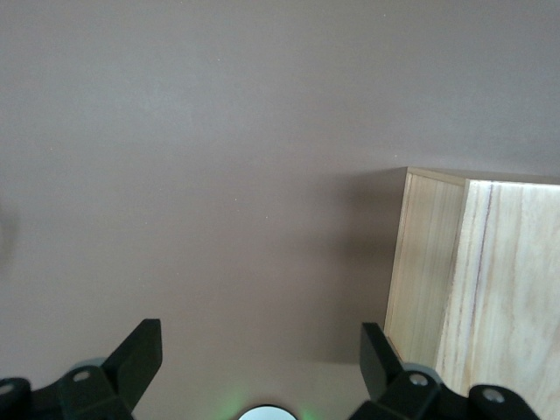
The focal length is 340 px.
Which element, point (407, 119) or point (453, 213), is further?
point (407, 119)

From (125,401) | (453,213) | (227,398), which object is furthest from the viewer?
(227,398)

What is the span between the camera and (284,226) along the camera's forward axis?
0.65 meters

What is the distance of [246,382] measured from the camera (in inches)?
28.18

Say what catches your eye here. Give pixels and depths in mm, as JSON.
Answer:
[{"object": "cabinet", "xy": [472, 289], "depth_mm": 440}]

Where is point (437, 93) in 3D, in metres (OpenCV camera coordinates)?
(0.274, -0.213, 0.595)

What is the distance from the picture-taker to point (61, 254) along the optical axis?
2.156ft

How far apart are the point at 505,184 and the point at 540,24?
365 millimetres

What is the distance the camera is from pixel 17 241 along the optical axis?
651mm

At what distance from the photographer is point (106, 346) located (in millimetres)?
698

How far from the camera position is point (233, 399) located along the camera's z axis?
28.50 inches

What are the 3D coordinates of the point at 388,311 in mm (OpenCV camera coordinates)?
(211, 197, 677)

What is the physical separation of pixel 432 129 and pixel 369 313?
374 mm

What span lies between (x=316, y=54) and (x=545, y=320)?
527 millimetres

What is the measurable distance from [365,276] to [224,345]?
32.0 cm

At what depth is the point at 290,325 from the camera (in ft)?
2.25

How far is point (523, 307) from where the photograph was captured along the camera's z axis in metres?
0.45

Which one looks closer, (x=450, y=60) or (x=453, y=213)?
(x=453, y=213)
